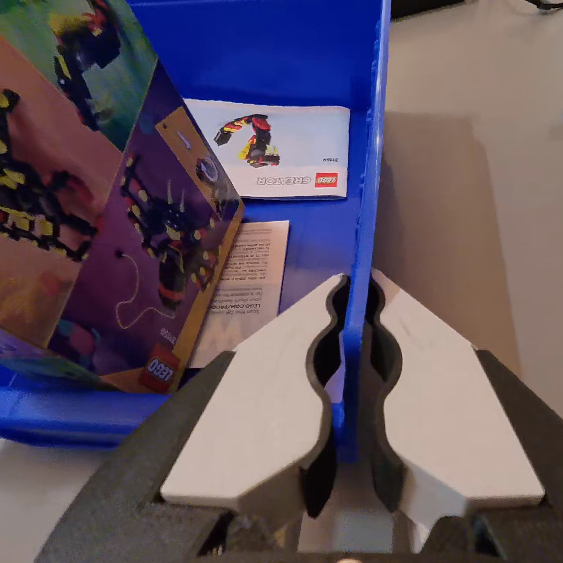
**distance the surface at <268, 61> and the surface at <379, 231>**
About 16.1 centimeters.

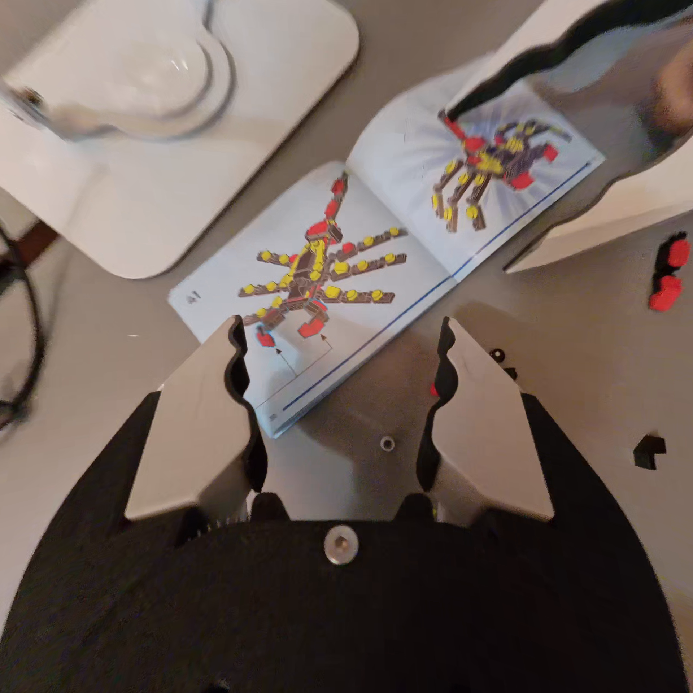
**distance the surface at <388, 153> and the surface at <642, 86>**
About 17.8 centimeters.

